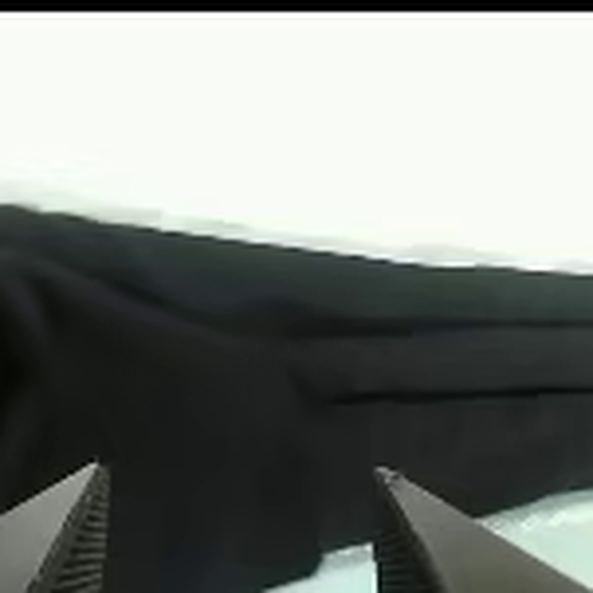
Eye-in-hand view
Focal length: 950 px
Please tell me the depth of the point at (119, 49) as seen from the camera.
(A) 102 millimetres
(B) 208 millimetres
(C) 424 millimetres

(C)

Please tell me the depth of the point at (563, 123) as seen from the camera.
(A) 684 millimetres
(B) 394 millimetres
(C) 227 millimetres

(A)

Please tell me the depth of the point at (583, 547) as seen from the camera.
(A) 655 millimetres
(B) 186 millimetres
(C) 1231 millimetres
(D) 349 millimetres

(A)

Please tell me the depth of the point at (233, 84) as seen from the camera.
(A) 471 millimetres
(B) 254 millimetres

(A)

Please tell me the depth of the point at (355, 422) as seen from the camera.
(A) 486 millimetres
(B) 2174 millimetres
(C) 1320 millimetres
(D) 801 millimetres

(A)

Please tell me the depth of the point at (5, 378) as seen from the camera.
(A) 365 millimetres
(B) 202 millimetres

(A)

